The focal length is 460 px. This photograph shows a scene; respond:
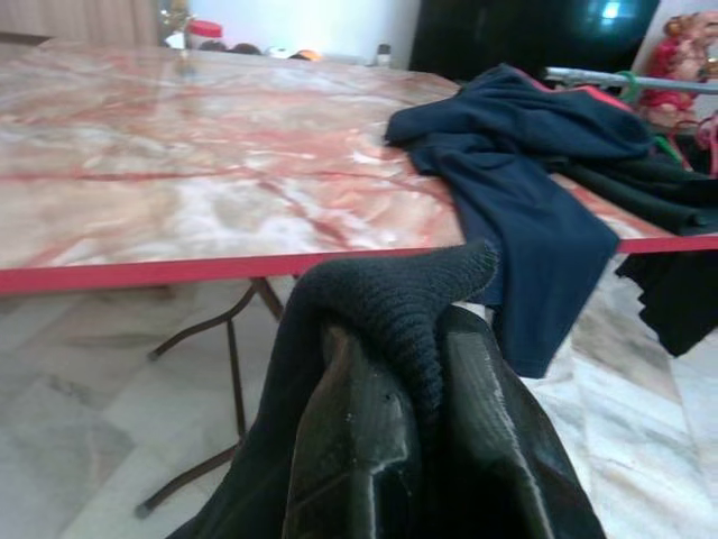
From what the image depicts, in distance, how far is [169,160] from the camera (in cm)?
43.3

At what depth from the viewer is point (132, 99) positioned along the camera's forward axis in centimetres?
58.7

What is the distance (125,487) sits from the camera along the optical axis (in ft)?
2.93

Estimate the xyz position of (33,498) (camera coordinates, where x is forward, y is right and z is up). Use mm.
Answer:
(860, -621, -426)

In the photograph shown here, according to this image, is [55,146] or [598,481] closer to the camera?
[55,146]

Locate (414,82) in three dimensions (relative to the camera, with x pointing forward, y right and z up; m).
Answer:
(0.939, 0.111, 0.395)

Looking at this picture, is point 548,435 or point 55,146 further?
point 55,146

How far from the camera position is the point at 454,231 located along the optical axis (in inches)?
15.32

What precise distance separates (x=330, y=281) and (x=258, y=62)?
0.91m

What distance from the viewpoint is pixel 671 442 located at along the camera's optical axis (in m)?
1.19

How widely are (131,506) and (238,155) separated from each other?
0.77 m

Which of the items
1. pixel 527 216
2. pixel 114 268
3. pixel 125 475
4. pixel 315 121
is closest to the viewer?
pixel 114 268

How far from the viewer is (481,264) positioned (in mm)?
101

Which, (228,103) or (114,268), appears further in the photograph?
(228,103)

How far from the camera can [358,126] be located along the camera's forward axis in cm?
60.2

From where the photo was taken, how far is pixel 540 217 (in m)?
0.42

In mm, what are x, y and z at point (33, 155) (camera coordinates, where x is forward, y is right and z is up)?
(408, -297, 106)

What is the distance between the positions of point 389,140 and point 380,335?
528 millimetres

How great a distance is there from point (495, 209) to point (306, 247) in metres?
0.19

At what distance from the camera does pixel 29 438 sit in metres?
0.95

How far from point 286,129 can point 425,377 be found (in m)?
0.53

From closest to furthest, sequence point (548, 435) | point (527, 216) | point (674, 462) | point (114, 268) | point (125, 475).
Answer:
point (548, 435)
point (114, 268)
point (527, 216)
point (125, 475)
point (674, 462)

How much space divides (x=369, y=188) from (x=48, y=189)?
0.27 meters
